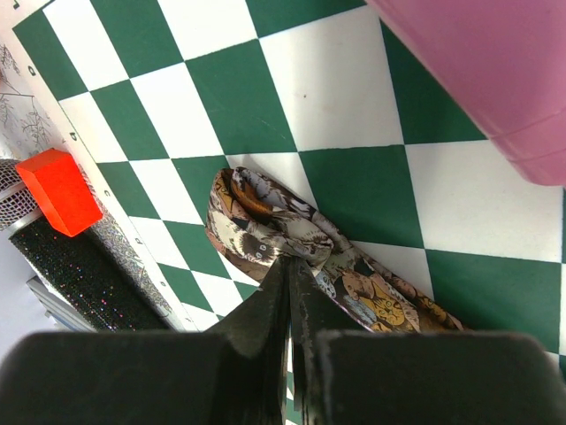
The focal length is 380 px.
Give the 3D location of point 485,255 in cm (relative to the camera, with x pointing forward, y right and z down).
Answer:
(11.2, 6.1, 1.3)

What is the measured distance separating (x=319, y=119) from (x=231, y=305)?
149mm

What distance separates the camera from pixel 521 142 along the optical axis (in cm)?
6.3

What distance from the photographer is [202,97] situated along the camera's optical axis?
0.14m

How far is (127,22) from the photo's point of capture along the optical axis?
0.468ft

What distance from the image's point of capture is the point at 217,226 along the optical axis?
0.501ft

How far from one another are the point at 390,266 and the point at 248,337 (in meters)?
0.08

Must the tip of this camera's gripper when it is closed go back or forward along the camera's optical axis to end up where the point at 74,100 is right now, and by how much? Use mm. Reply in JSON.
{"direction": "forward", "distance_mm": 48}

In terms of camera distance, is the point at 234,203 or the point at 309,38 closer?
the point at 309,38

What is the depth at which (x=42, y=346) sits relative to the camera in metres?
0.03

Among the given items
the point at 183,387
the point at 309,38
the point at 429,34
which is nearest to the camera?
the point at 183,387

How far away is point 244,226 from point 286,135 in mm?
37

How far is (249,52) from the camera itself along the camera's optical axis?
119 mm

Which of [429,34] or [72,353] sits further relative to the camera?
[429,34]

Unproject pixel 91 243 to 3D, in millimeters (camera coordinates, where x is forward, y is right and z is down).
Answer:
(293, -146, 23)

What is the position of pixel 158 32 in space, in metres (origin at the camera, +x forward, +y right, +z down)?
(0.136, -0.044, -0.064)

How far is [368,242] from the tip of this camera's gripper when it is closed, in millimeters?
32

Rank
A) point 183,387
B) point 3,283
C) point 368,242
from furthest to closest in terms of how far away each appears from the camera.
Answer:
1. point 3,283
2. point 368,242
3. point 183,387

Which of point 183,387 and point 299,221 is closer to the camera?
point 183,387

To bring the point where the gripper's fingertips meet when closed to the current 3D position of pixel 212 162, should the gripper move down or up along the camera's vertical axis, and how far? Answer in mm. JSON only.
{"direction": "up", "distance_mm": 41}

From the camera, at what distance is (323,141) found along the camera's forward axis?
122 mm

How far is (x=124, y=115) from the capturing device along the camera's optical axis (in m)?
0.18

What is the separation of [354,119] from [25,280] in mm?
680

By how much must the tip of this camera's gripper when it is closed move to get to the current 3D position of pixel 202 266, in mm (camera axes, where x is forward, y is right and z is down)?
(74, -50, 12)

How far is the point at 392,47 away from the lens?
0.09 metres

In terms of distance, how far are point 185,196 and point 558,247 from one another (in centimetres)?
15.2
